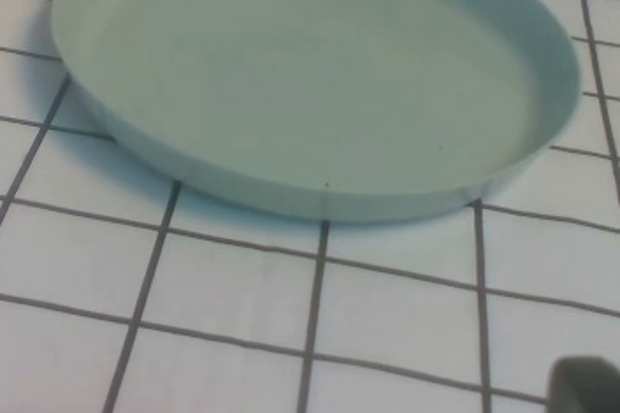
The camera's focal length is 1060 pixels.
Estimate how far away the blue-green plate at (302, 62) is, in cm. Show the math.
True span ≈ 18.7 cm
Edges: (54, 21), (575, 108)
Span in the image = √((575 - 54)² + (108 - 21)²) = 528 px
Depth = focal length · true span / span in the image = 1060 · 18.7 / 528 = 37.5 cm
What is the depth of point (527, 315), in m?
0.322
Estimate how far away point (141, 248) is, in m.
0.330
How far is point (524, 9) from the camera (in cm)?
42.0
